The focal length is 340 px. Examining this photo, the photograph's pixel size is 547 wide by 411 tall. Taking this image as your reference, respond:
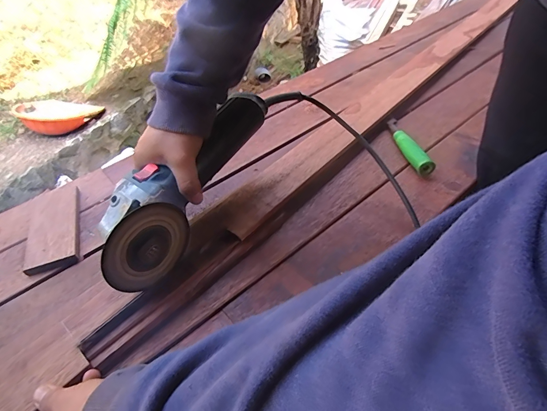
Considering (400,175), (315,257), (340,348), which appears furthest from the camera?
(400,175)

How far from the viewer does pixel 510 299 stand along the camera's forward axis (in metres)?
0.095

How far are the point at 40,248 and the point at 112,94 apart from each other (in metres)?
2.119

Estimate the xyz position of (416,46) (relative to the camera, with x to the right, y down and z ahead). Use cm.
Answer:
(37.5, -41.6, 90.9)

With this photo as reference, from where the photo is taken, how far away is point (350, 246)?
442 mm

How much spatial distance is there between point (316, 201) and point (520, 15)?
33.9 cm

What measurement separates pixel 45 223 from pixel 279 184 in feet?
1.152

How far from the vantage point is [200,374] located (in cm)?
19.0

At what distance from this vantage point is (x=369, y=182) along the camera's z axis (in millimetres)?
531

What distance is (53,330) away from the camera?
0.344 metres

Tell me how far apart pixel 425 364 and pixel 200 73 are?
0.334 meters

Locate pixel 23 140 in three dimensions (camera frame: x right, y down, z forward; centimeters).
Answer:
(-147.9, -38.7, 193.7)

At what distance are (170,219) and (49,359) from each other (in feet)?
0.583

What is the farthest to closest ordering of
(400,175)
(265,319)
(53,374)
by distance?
(400,175) → (53,374) → (265,319)

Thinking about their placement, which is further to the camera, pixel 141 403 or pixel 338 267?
pixel 338 267

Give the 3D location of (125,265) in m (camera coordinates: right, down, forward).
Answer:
(-0.151, 0.061, 0.339)

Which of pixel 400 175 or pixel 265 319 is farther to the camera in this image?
pixel 400 175

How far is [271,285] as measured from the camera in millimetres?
407

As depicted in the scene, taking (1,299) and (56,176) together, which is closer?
(1,299)

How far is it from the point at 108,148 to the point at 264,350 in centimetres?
222.9

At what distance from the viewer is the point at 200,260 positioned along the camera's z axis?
410 mm

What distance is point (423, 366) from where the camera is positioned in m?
0.109

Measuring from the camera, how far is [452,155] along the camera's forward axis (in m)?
0.571
